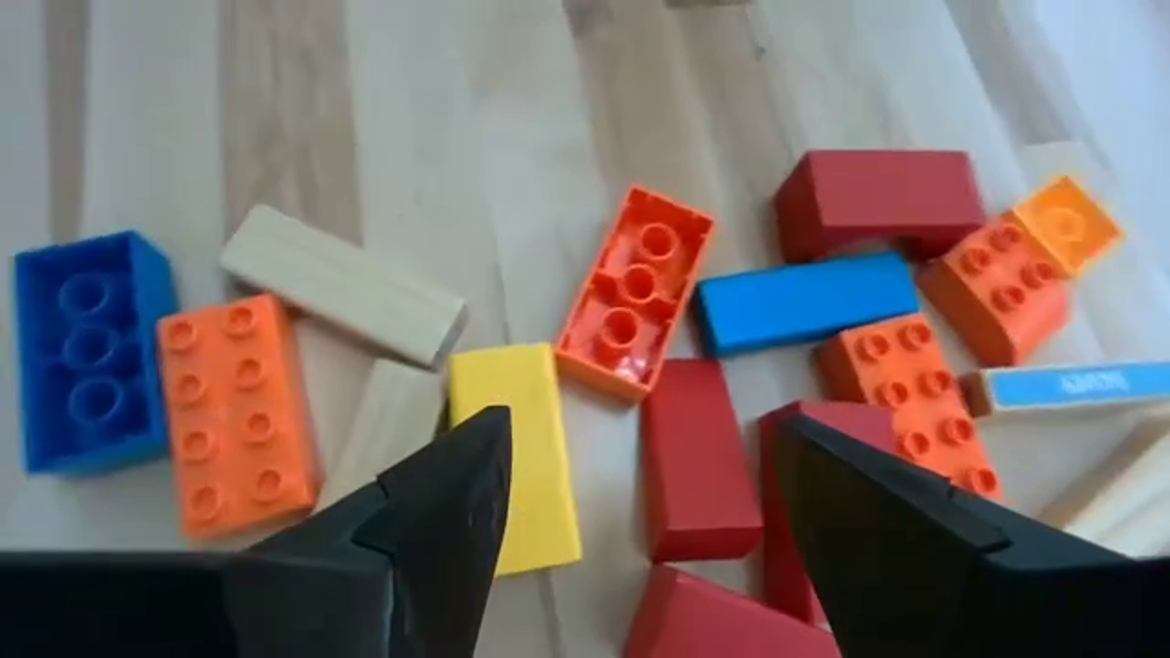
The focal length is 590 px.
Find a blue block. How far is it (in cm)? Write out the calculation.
Location: (95, 286)
Edges: (91, 238), (105, 470)
Span in the image = √((105 - 91)² + (470 - 238)²) = 232 px
Real span ≈ 6.7 cm
Depth = focal length · real span / span in the image = 590 · 6.7 / 232 = 17.0 cm
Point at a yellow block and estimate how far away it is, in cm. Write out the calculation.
Location: (501, 375)
Edges: (496, 347), (528, 570)
Span in the image = √((528 - 496)² + (570 - 347)²) = 225 px
Real span ≈ 6.0 cm
Depth = focal length · real span / span in the image = 590 · 6.0 / 225 = 15.7 cm
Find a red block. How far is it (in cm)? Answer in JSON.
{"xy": [704, 521], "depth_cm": 16.4}
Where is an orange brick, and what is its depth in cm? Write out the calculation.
Location: (238, 413)
Edges: (218, 305), (254, 524)
Span in the image = √((254 - 218)² + (524 - 305)²) = 222 px
Real span ≈ 6.3 cm
Depth = focal length · real span / span in the image = 590 · 6.3 / 222 = 16.7 cm
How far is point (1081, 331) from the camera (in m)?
0.224
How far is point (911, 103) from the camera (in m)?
0.248
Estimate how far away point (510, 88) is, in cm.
22.8
